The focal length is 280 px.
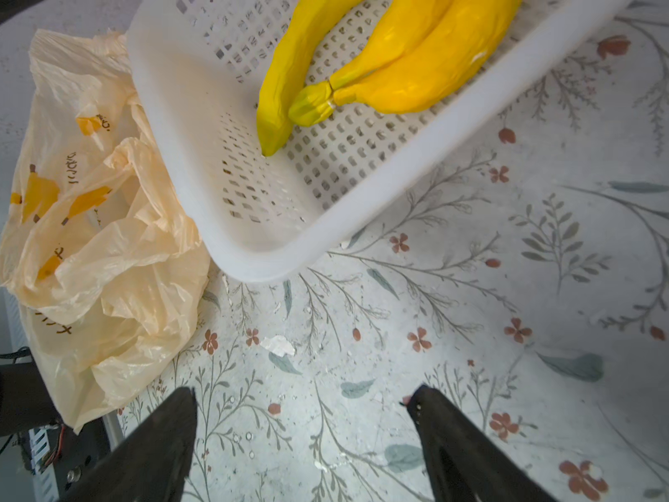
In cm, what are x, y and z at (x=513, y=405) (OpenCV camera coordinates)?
(9.9, 8.1, 17.0)

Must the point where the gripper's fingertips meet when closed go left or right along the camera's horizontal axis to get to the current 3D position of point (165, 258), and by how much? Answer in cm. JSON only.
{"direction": "left", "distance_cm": 11.7}

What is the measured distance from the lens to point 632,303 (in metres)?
0.164

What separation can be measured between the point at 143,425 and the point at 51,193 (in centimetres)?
28.3

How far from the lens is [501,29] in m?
0.175

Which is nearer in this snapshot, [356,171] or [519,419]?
[519,419]

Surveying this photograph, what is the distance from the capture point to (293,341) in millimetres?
222

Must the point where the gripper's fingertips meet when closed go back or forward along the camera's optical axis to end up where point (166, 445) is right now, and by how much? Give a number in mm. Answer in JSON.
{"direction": "back", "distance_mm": 22}

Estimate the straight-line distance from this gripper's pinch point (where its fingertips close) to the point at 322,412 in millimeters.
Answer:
123

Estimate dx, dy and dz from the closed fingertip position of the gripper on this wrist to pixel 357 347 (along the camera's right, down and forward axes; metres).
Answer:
(0.024, 0.016, 0.109)

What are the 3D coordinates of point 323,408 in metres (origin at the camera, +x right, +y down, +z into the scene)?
(-0.010, 0.105, 0.204)

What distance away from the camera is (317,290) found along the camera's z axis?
22.4 cm

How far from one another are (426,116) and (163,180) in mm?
214

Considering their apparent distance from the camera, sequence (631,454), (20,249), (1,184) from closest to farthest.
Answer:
(631,454)
(20,249)
(1,184)

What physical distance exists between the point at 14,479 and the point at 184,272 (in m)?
0.350

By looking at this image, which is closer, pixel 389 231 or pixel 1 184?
pixel 389 231

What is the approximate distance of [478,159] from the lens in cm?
20.4

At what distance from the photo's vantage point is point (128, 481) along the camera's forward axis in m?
0.058

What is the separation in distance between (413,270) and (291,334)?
105mm

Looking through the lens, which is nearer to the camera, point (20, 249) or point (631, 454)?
point (631, 454)

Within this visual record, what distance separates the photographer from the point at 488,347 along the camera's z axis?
0.180 m

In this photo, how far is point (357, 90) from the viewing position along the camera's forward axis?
205 mm

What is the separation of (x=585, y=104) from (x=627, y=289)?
0.107m

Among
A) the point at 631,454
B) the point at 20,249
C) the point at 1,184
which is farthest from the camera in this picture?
the point at 1,184

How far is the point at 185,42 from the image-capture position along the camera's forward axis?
234 millimetres

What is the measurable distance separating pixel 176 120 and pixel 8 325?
1.569ft

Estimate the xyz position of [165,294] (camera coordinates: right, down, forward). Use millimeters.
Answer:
(-149, 36, 232)
